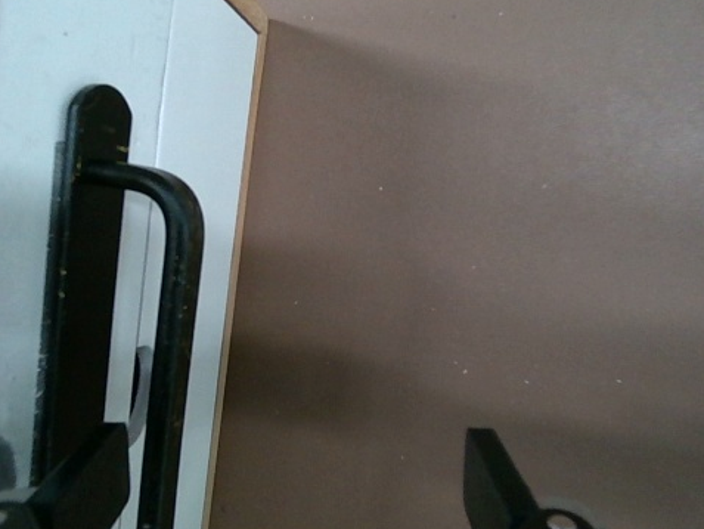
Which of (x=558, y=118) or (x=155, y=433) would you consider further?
(x=558, y=118)

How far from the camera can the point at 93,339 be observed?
0.166m

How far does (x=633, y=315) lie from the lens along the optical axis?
29.6 centimetres

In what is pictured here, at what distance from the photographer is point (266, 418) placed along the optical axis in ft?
1.088

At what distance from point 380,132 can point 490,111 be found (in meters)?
0.058

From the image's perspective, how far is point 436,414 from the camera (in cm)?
31.7

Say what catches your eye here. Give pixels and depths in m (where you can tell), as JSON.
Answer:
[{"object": "drawer", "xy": [137, 181], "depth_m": 0.151}, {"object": "black wire handle", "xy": [168, 370]}]

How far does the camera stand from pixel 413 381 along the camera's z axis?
1.038 feet

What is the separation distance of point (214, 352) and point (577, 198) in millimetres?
206

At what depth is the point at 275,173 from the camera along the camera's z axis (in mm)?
314

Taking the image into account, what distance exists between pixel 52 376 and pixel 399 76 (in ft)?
0.730

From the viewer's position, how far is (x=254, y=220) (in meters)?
0.319

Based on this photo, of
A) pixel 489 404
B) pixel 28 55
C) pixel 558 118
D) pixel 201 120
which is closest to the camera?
pixel 28 55

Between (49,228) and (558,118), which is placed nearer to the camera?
(49,228)

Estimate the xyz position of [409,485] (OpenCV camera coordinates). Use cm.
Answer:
(3.2, 12.2, 32.3)

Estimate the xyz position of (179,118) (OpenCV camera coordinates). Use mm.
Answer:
(-66, -55, 213)

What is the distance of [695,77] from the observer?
28.0cm

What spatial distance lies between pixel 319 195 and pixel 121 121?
157 millimetres
